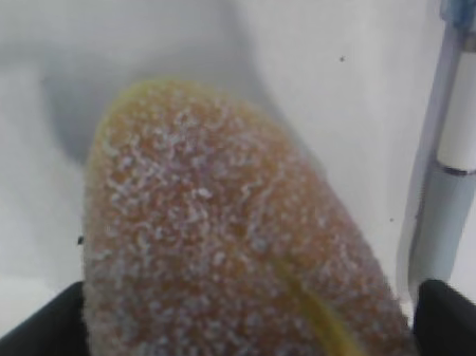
Tell me the gap between the fingertips and the bread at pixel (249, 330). Report lengths in inches.
approx 1.5 inches

